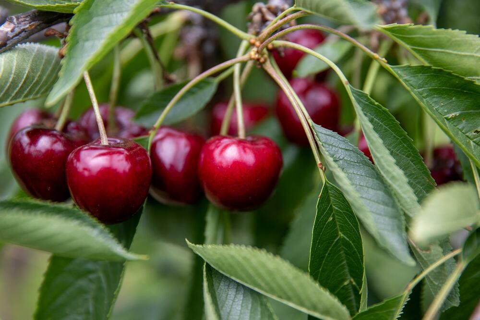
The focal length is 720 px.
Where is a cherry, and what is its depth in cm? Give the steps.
Location: (109, 178)
Edge pixels: (68, 184), (150, 173)
Size in pixels = √((150 − 68)² + (184 − 173)²) = 83 px
Physical size ≈ 2.4 cm
Distance = focal length × physical size / size in pixels = 720 × 2.4 / 83 = 20.8 cm
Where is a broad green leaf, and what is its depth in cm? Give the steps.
Location: (365, 192)
Edge pixels: (313, 123), (412, 264)
Size in pixels = √((412 − 313)² + (264 − 123)²) = 172 px
Physical size ≈ 4.7 cm
Distance = focal length × physical size / size in pixels = 720 × 4.7 / 172 = 19.7 cm
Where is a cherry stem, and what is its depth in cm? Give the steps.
Location: (96, 109)
Edge pixels: (85, 71), (106, 145)
Size in pixels = √((106 − 85)² + (145 − 71)²) = 77 px
Physical size ≈ 2.4 cm
Distance = focal length × physical size / size in pixels = 720 × 2.4 / 77 = 22.4 cm
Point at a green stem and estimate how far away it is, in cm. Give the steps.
Location: (188, 88)
Edge pixels: (148, 137), (247, 54)
Size in pixels = √((247 − 148)² + (137 − 54)²) = 129 px
Physical size ≈ 4.3 cm
Distance = focal length × physical size / size in pixels = 720 × 4.3 / 129 = 24.0 cm
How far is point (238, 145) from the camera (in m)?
0.23
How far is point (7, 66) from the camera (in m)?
0.21
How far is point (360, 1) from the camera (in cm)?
19.5
